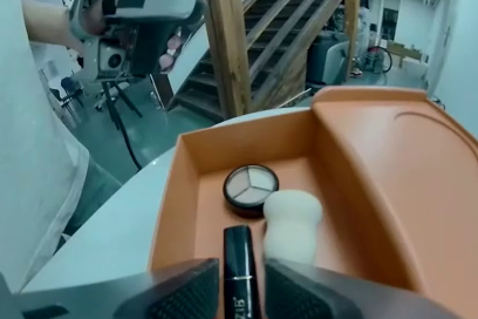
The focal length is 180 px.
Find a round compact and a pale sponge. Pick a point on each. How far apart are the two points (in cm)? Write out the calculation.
Round compact: pixel (252, 183), depth ≈ 15.4 cm
Pale sponge: pixel (292, 219), depth ≈ 10.1 cm
Offset in the image plane ≈ 2.8 cm
Depth offset = 15.4 − 10.1 = 5.3 cm
Total distance = √(offset in the image plane² + depth offset²) = √(2.8² + 5.3²) = 6.0 cm
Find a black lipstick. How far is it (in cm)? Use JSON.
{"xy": [243, 284], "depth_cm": 10.2}
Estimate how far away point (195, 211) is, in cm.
15.6
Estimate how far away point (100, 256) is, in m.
0.142
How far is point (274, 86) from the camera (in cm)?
144.7
